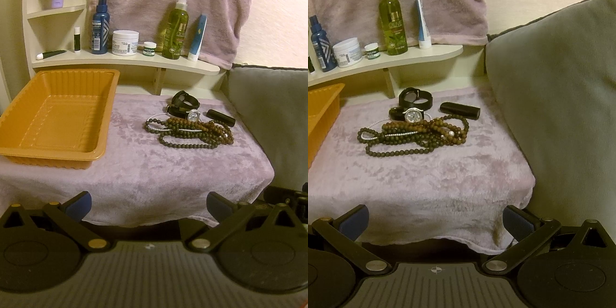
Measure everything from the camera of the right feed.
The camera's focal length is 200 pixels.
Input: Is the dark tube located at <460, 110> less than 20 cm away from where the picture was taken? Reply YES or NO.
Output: NO
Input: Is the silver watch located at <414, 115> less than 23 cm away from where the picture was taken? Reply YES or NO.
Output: NO
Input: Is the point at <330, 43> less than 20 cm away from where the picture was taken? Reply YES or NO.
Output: NO
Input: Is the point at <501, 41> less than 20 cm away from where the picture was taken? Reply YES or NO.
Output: NO
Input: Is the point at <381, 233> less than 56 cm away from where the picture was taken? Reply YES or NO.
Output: YES
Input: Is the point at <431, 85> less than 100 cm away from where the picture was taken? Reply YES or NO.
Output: YES
